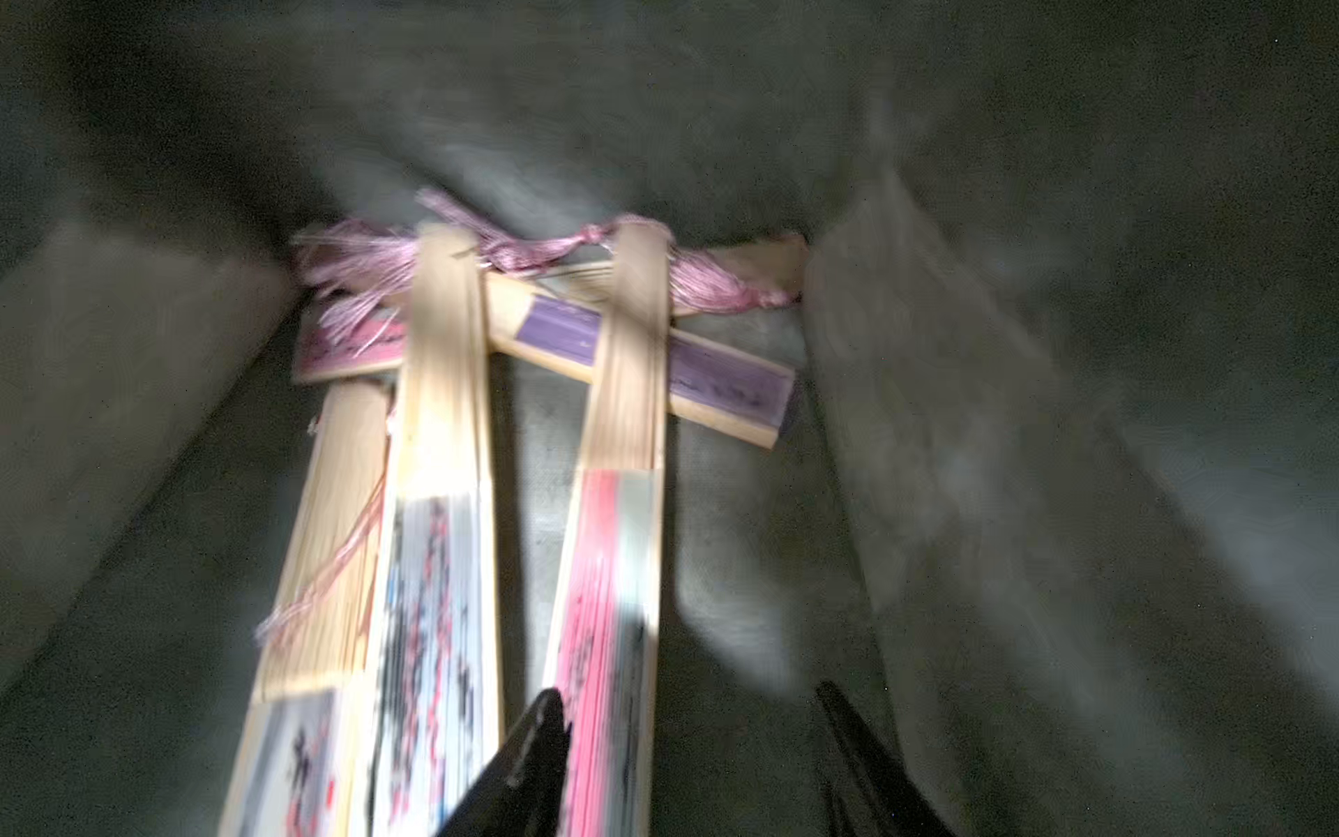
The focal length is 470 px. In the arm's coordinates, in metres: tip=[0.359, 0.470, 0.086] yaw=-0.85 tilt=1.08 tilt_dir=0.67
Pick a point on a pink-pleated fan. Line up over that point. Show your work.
Pink-pleated fan: at (605, 566)
Going straight down, the gripper lands at: (658, 729)
Error right in the picture ≈ -0.019 m
Error up in the picture ≈ 0.043 m
Picture right, in the arm's axes = (cos(yaw), sin(yaw)) = (cos(-0.85), sin(-0.85)) = (0.660, -0.751)
Picture up, in the arm's axes = (-sin(yaw), cos(yaw)) = (0.751, 0.660)
Move = error right · picture right + error up · picture up = -0.019 · (0.660, -0.751) + 0.043 · (0.751, 0.660) = (0.020, 0.043) m
New position = tip + move = (0.359, 0.470) + (0.020, 0.043) = (0.379, 0.513) m
Distance to move = √(0.020² + 0.043²) = 0.047 m
Lined up before moving (within 0.02 m)? 0.047 ≥ 0.02, so no
